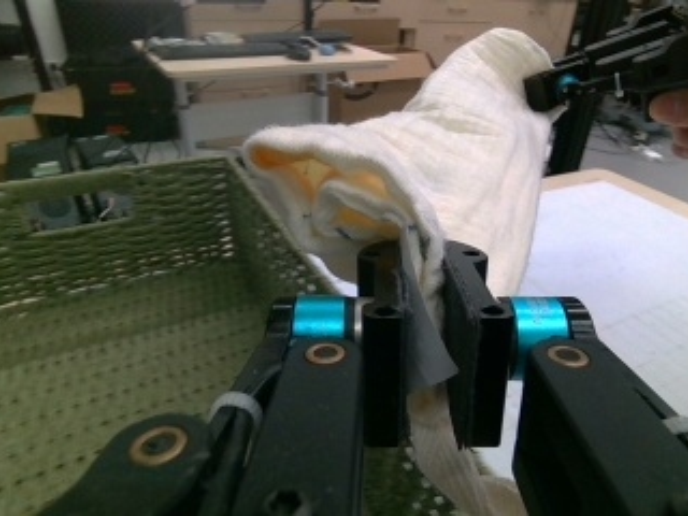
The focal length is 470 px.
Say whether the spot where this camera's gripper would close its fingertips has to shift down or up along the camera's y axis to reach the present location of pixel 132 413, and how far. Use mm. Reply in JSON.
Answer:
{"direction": "down", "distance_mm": 102}

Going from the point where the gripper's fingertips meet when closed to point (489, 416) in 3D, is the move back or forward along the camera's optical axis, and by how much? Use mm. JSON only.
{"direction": "back", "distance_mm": 34}

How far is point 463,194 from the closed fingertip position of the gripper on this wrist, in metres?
0.083

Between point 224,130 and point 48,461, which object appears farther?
point 224,130

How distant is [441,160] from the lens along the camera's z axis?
193 mm

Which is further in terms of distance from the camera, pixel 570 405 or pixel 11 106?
pixel 11 106

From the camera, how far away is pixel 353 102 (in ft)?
8.133

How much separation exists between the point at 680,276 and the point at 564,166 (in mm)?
1126

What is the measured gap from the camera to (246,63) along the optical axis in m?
1.528

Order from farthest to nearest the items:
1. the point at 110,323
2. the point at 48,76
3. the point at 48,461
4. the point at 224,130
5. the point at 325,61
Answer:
the point at 48,76
the point at 224,130
the point at 325,61
the point at 110,323
the point at 48,461

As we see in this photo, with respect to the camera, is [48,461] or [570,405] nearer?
[570,405]

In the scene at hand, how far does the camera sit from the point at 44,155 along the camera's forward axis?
61.15 inches

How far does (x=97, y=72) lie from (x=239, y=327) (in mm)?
2549

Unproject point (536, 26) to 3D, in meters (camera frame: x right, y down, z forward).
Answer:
(1.309, -1.573, 3.081)

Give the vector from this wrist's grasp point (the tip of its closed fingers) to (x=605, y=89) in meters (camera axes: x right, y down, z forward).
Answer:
(0.143, -0.110, 0.161)

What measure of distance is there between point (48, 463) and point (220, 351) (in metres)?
0.130

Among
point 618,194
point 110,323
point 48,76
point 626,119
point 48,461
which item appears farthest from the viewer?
point 626,119

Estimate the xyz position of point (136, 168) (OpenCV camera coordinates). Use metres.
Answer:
(-0.180, -0.078, 0.417)

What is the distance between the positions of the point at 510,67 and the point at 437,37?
2893 mm

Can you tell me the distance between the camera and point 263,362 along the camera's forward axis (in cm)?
7.5

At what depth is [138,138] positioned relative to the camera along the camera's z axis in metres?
2.654

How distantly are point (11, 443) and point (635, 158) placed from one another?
317.4 cm

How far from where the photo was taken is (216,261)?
486mm

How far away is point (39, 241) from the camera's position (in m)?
0.414

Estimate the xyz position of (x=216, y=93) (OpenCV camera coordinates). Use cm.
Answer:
(-53.6, -69.4, 199.8)

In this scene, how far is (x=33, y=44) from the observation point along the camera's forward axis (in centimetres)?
241.7

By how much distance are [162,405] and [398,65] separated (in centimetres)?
240.7
